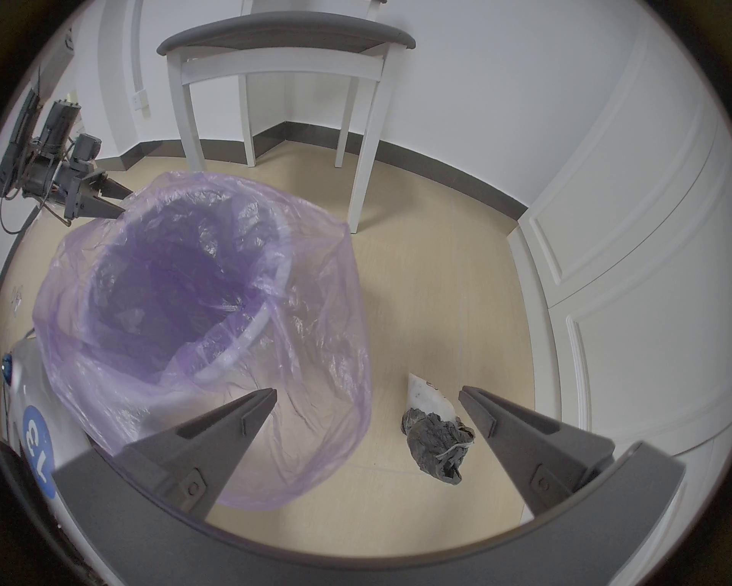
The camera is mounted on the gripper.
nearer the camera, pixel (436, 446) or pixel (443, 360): pixel (436, 446)
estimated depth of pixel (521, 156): 0.570 m
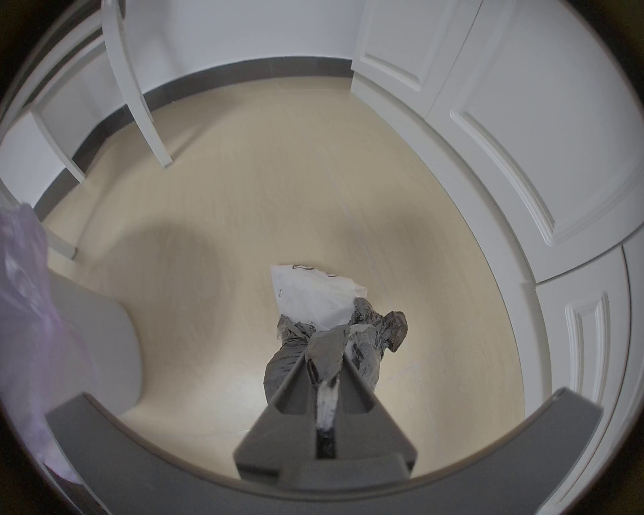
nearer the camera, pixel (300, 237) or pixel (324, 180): pixel (300, 237)
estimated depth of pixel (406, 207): 0.295 m
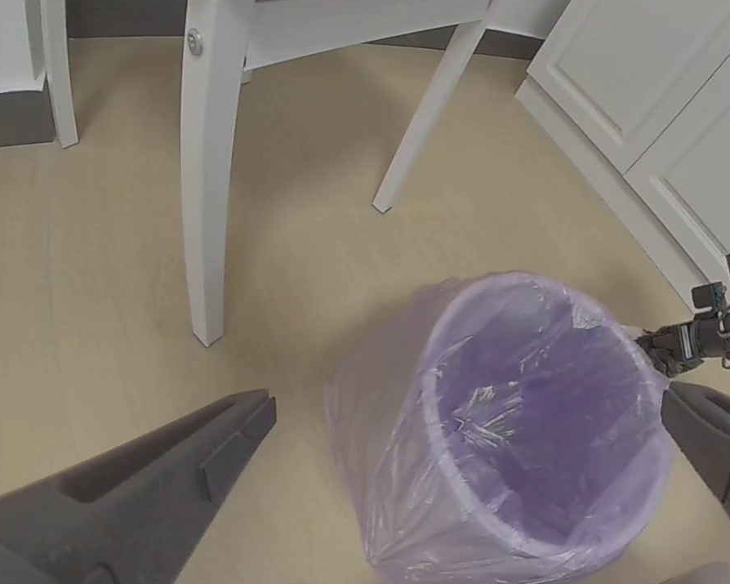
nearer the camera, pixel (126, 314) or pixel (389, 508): pixel (389, 508)
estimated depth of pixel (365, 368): 0.332 m
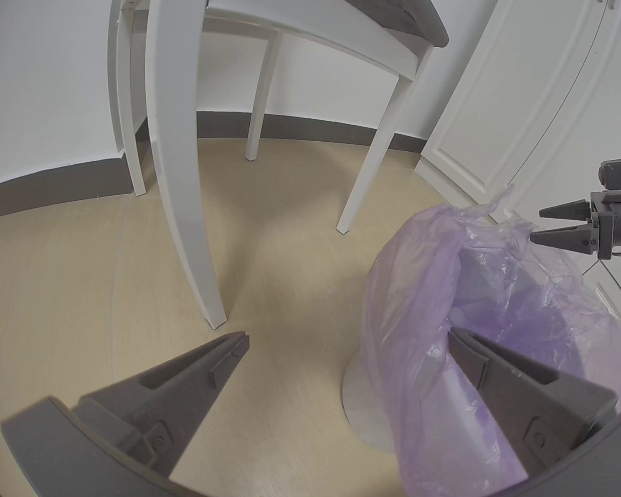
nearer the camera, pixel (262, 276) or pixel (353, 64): pixel (262, 276)
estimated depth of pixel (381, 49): 0.162 m
